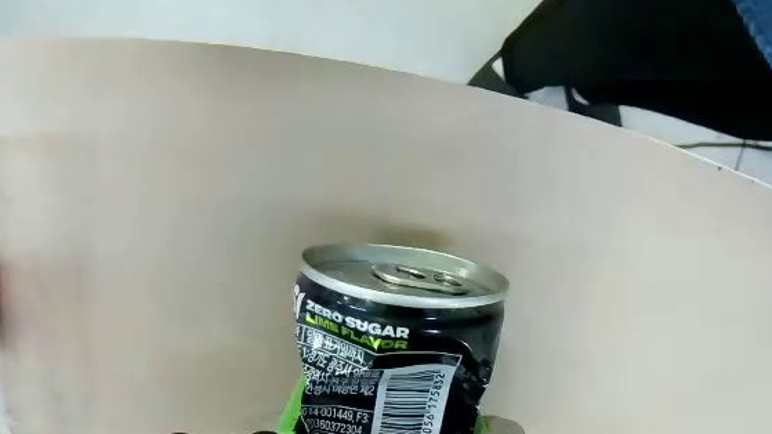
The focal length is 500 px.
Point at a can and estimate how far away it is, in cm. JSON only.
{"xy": [398, 322], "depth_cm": 10.1}
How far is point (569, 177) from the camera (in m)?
0.14
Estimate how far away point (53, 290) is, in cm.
15.5
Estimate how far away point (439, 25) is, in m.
0.93
